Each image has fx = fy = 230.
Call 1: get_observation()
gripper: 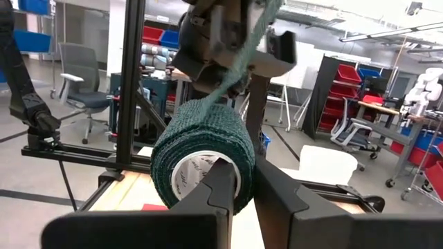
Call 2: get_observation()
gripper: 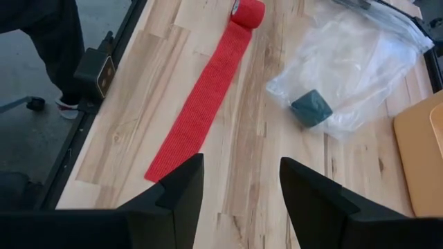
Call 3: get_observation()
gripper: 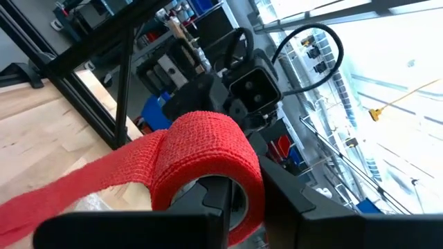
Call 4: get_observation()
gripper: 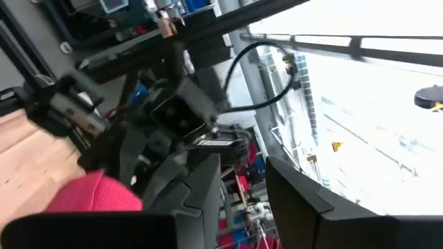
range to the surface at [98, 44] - 2.3 meters
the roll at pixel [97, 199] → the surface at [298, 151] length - 5.1 meters
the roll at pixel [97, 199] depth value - 0.1 meters
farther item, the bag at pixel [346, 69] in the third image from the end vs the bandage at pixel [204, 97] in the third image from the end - The bag
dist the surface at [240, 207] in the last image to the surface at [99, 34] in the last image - 3.2 meters
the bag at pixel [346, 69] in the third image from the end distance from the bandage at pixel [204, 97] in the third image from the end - 0.3 meters
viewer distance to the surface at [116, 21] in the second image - 1.2 meters
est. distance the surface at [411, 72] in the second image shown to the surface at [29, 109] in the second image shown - 1.4 meters
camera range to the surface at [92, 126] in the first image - 2.9 meters
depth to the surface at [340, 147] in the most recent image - 1.9 meters
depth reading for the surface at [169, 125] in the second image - 0.3 meters
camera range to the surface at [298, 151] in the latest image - 4.9 meters
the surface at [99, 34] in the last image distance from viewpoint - 2.1 meters
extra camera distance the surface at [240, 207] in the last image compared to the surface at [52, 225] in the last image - 3.8 meters
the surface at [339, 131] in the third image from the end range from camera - 0.4 meters
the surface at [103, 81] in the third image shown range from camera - 2.3 meters
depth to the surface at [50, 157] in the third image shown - 0.4 meters
